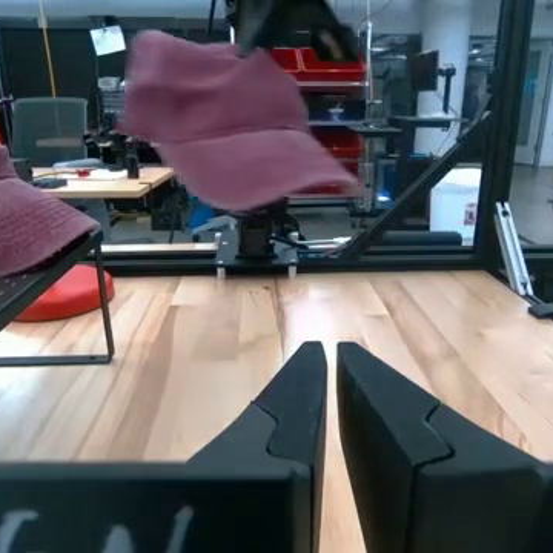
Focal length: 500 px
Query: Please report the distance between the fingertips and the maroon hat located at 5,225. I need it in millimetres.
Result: 318
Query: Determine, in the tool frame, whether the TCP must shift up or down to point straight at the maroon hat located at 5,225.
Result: down
